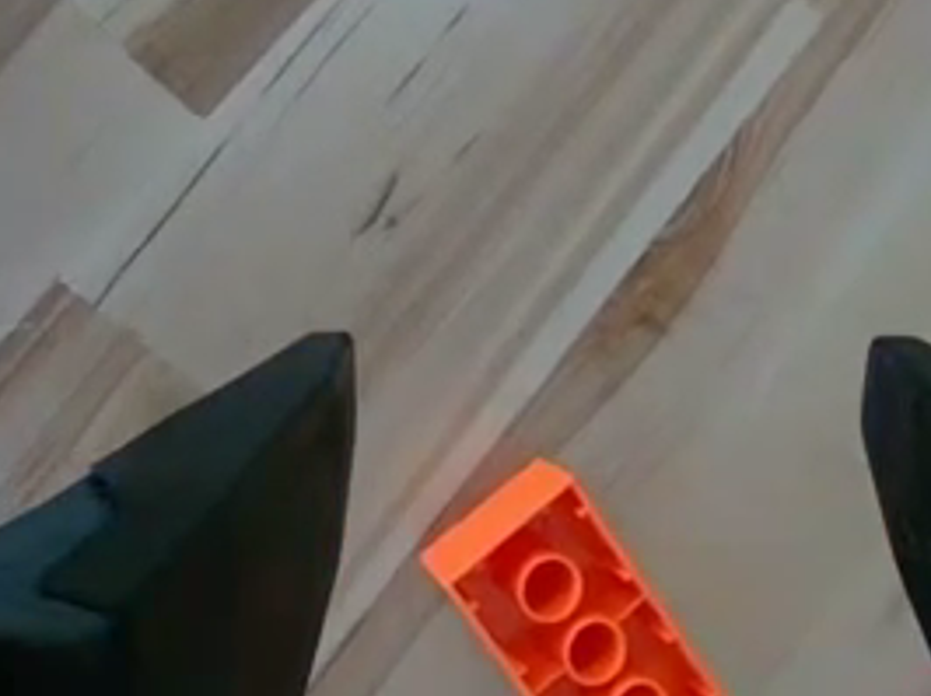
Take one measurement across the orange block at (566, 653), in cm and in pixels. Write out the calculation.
Physical size ≈ 3.1 cm
Edge pixels: (521, 687), (650, 591)
Apparent size = √((650 − 521)² + (687 − 591)²) = 161 px
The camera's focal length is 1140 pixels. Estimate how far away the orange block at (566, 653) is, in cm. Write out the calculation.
Distance from the camera = focal length × physical size ÷ apparent size = 1140 × 3.1 ÷ 161 = 22.0 cm
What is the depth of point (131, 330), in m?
0.215
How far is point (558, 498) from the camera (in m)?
0.222
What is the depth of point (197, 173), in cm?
22.0
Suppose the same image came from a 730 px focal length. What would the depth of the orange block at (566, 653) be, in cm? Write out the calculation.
Distance from the camera = focal length × physical size ÷ apparent size = 730 × 3.1 ÷ 161 = 14.1 cm
